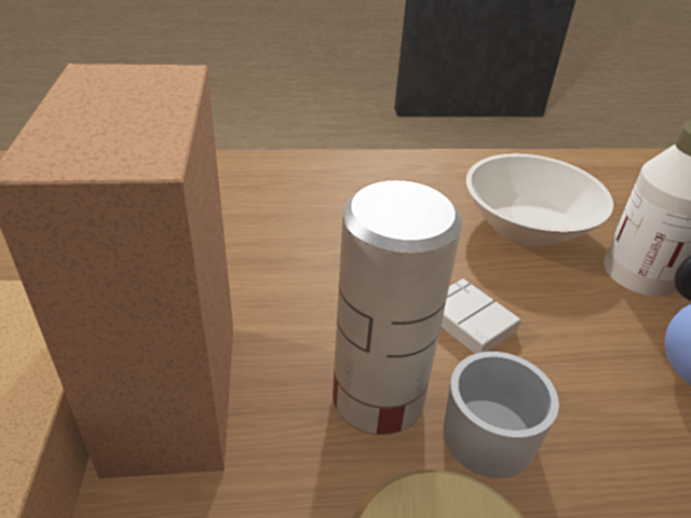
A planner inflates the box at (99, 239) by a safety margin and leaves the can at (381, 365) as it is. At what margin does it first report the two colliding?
59 mm

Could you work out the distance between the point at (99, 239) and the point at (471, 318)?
247 mm

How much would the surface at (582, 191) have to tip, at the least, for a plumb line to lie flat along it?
35°

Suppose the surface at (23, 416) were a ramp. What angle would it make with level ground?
0°

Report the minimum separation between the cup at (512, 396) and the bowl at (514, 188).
134 mm

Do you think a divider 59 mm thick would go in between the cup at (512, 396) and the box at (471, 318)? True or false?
False

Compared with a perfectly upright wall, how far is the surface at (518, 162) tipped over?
28°

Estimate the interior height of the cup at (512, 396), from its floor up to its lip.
36 mm

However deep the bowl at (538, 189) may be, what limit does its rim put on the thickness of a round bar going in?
106 mm

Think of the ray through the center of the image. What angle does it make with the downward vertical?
51°

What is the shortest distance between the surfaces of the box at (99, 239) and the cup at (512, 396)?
117 mm

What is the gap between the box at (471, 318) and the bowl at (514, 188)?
58 mm

